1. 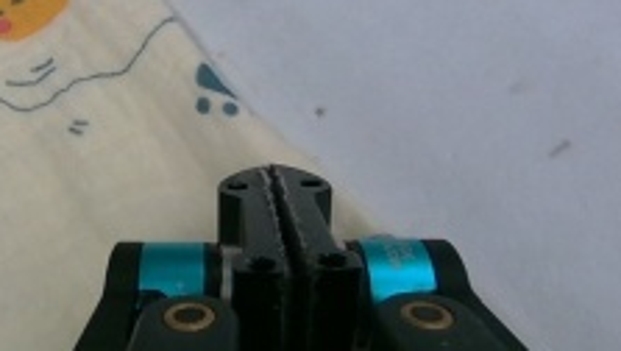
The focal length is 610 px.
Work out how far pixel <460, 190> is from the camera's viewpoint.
Estimated at 11.7 centimetres.
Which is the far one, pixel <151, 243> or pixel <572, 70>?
My answer is pixel <572, 70>.
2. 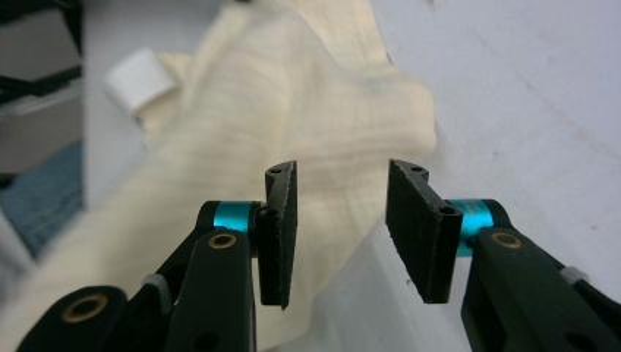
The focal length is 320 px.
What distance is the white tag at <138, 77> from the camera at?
Its depth is about 21.7 centimetres.
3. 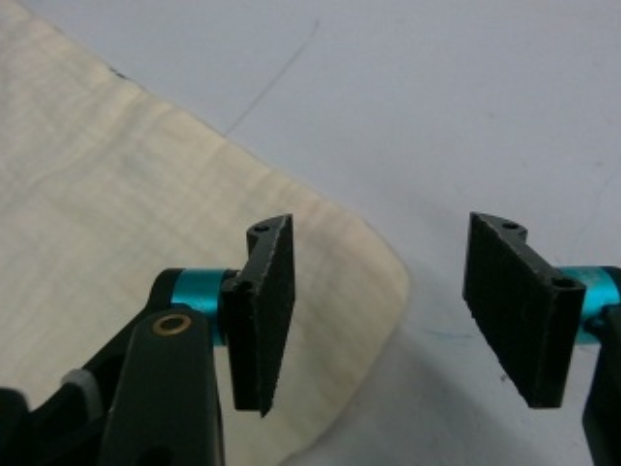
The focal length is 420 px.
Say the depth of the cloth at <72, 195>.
Close to 17.2 centimetres.
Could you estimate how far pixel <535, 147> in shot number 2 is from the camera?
Estimated at 15.8 centimetres.
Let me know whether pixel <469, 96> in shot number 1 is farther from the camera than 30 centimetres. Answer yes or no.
no
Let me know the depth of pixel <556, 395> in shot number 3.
7.0 centimetres, roughly.
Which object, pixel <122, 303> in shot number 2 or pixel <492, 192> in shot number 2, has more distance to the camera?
I'd go with pixel <492, 192> in shot number 2.
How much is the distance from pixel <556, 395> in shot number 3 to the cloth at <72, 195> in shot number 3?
That's roughly 17.6 centimetres.
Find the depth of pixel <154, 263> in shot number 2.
Looks like 16.6 centimetres.
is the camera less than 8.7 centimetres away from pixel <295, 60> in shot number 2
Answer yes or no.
no
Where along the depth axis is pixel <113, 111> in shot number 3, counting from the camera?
It's 18.9 centimetres away.
